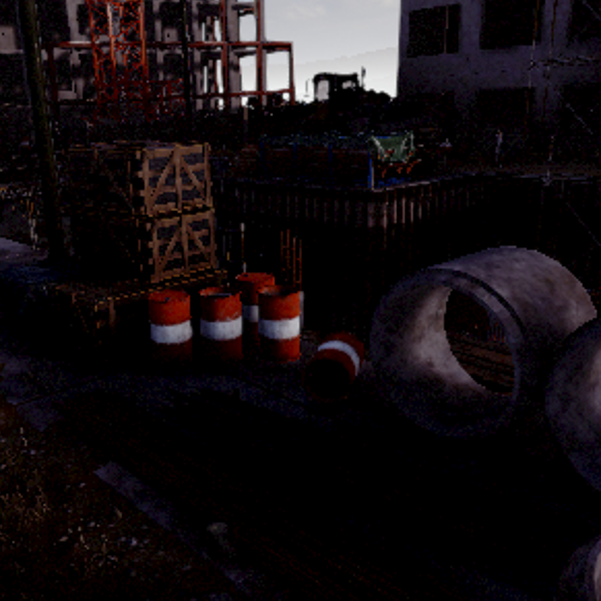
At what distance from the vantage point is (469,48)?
3441 centimetres

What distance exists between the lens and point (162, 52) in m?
56.4

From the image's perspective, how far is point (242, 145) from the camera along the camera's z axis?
154ft

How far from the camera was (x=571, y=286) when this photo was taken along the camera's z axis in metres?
6.60

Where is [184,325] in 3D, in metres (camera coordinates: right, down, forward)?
(-1.56, 0.33, 8.41)

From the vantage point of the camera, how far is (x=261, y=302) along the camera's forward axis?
8.52 metres

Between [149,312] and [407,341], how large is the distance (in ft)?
10.7

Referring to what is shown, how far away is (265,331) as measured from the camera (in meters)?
8.58

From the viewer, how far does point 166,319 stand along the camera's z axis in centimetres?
827

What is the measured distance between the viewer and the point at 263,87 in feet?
215

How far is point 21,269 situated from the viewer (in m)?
9.89

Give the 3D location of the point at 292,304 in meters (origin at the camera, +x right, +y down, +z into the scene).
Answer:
(-0.19, 0.07, 8.47)

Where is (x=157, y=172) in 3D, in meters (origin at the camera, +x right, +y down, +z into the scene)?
(-2.00, -1.72, 8.83)
